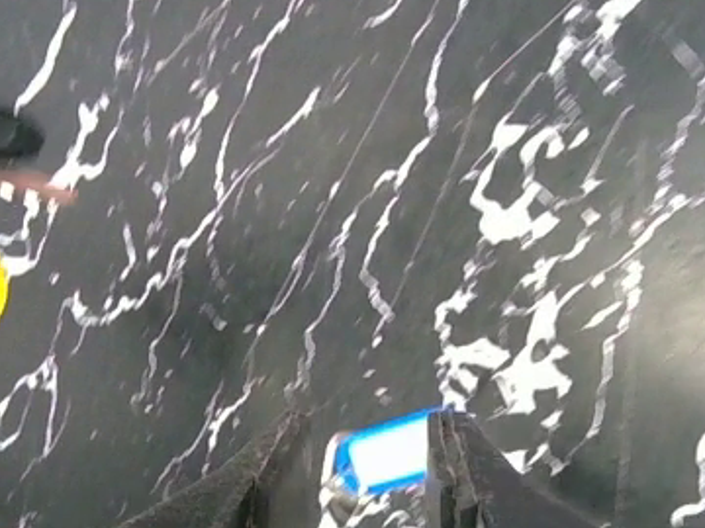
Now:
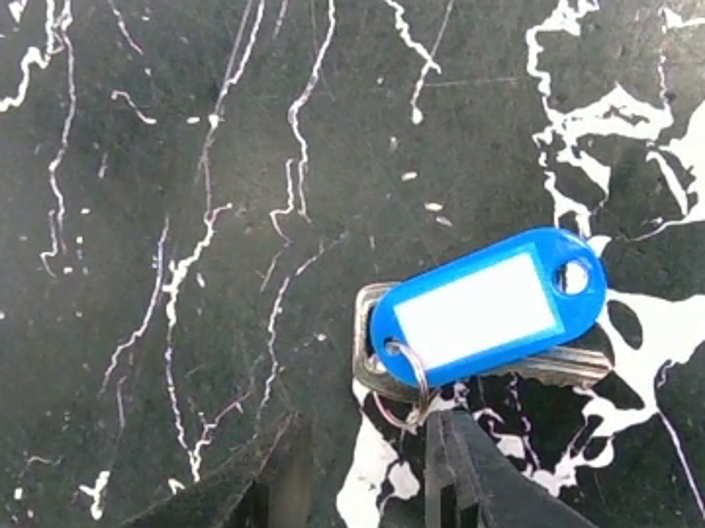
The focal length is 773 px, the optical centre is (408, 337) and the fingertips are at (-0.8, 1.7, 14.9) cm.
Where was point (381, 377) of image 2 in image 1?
[338, 489]
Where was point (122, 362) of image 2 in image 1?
[172, 471]
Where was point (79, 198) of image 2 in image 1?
[166, 365]
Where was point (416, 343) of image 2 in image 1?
[361, 469]
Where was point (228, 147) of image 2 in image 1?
[266, 346]
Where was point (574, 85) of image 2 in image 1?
[460, 334]
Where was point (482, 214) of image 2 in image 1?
[407, 397]
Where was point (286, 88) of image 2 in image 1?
[306, 318]
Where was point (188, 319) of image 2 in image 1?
[223, 446]
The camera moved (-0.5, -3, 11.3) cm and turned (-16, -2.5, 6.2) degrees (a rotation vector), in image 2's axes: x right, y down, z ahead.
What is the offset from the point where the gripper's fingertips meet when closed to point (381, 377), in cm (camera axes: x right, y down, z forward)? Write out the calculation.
In image 1: (338, 489)
Lens distortion: small
Corrected for the turn = (338, 489) rotated by (16, 2.5, -6.2) degrees = (378, 276)
Parallax in y = 276 − 377 = -101 px
Pixels from centre = 276 − 337 = -61 px
Depth = (focal length × move down − pixels from centre × move ahead) ÷ parallax = (773 × (-3) − (-61) × 11.3) ÷ (-101) = (-2319 − (-689.3)) ÷ (-101) = -1629.7 ÷ (-101) = 16.1 cm
Right of the camera = (x − centre x) × depth ÷ focal length = (381 − 408) × 16.1 ÷ 773 = -0.6 cm
Down from the camera = (y − centre y) × depth ÷ focal length = (377 − 337) × 16.1 ÷ 773 = 0.8 cm
From the fingertips = (right, down, depth) − fingertips = (-0.6, 0.8, 16.1) − (-0.8, 1.7, 14.9) = (0.2, -0.9, 1.2) cm
If I closed now, would that point be between the fingertips? maybe
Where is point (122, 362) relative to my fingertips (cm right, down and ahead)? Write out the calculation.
In image 1: (172, 471)
Lens distortion: small
Corrected for the turn = (172, 471) rotated by (16, 2.5, -6.2) degrees = (215, 276)
Parallax in x = 215 − 122 = 93 px
Pixels from centre = 215 − 408 = -193 px
Depth = (focal length × move right − pixels from centre × move ahead) ÷ parallax = (773 × (-0.5) − (-193) × 11.3) ÷ 93 = (-386.5 − (-2180.9)) ÷ 93 = 1794.4 ÷ 93 = 19.3 cm
Right of the camera = (x − centre x) × depth ÷ focal length = (122 − 408) × 19.3 ÷ 773 = -7.1 cm
Down from the camera = (y − centre y) × depth ÷ focal length = (362 − 337) × 19.3 ÷ 773 = 0.6 cm
From the fingertips = (right, down, depth) − fingertips = (-7.1, 0.6, 19.3) − (-0.8, 1.7, 14.9) = (-6.3, -1.1, 4.4) cm
If I closed now, would that point be between the fingertips? no
